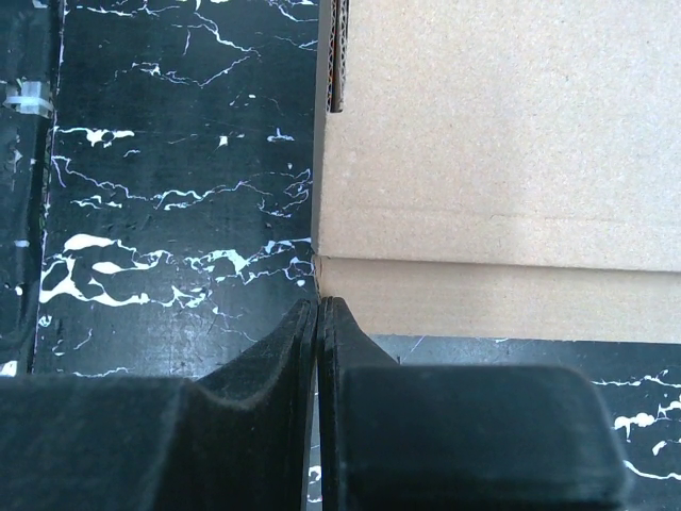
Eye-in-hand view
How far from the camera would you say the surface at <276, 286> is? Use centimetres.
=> ~24.8 cm
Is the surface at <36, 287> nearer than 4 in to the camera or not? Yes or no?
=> no
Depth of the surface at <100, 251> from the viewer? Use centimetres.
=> ~23.7 cm
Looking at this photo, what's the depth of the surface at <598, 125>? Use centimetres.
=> ~15.0 cm
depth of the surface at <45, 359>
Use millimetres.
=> ~226 mm
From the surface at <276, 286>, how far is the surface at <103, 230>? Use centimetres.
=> ~10.4 cm
